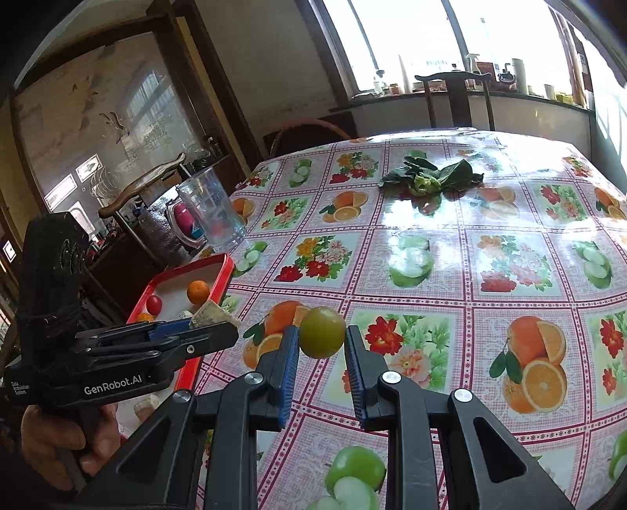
Less than 0.3 meters between the lens and the green round fruit at x=321, y=332? Yes
What's the straight distance from point x=356, y=237 over to the green round fruit at x=321, y=332? Roughly is fine. Tell me briefly. Estimated: 0.22 meters.
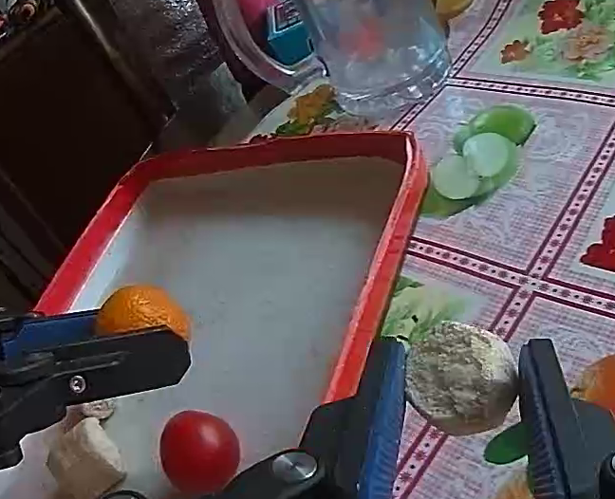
Less than 0.2 meters between the lens and the pale rough round fruit at x=462, y=375? Yes
What's the straight distance from the pale rough round fruit at x=462, y=375 over to the orange at x=142, y=311? Roughly is fine. Tell me briefly. Estimated: 0.11 meters.
